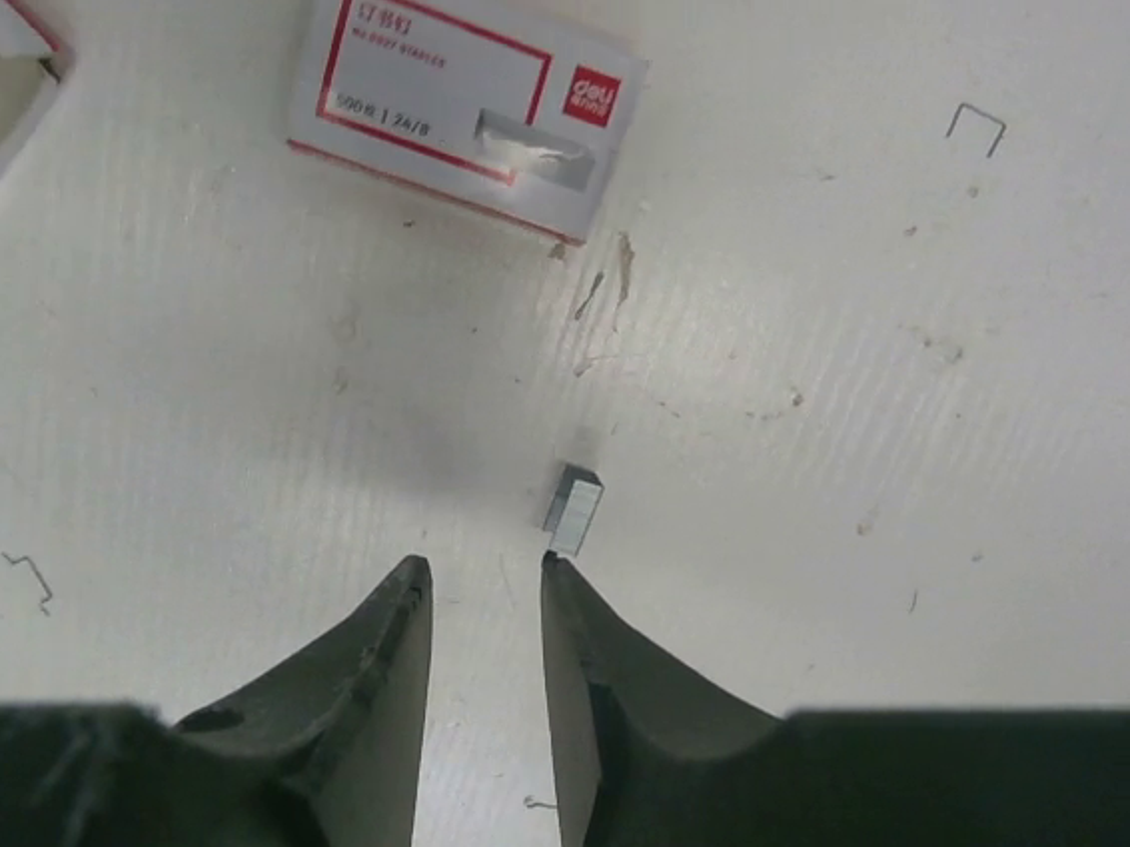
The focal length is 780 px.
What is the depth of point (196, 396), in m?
0.187
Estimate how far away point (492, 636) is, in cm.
21.3
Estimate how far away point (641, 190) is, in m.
0.180
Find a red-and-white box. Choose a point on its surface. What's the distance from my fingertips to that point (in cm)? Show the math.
Where the fingertips would meet: pixel (486, 573), depth ≈ 14.9 cm
Red-and-white box: pixel (498, 106), depth ≈ 15.9 cm
Ahead = object depth - fingertip depth = 15.9 - 14.9 = 1.0 cm
Right of the fingertips ≈ 0.2 cm
Down from the fingertips ≈ -9.5 cm
Total distance = sqrt(ahead^2 + right^2 + down^2) = sqrt(1.0^2 + 0.2^2 + (-9.5)^2) = 9.6 cm
